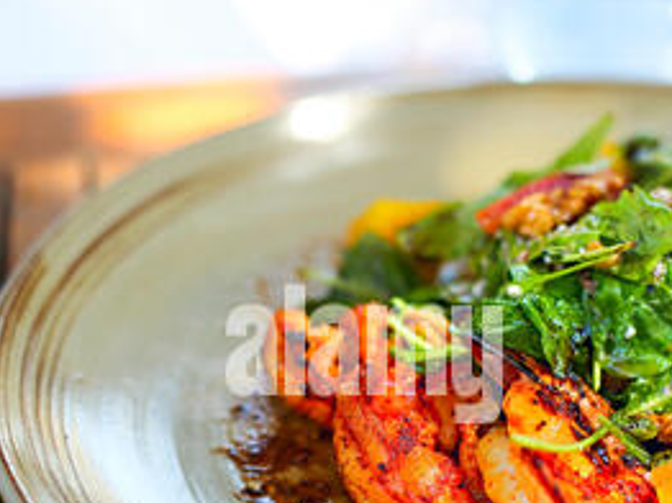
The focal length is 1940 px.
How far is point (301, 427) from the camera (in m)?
0.553
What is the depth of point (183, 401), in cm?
55.2
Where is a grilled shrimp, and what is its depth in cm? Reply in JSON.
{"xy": [401, 445], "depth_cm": 51.4}
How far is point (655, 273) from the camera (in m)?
0.546
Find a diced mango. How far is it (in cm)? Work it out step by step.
Position in the image: (391, 216)
Endpoints: (350, 229), (439, 201)
Size in the image = √((439 - 350)² + (229 - 201)²) = 93 px
Physical size ≈ 3.1 cm
Distance = focal length × physical size / size in the image = 1940 × 3.1 / 93 = 64.7 cm
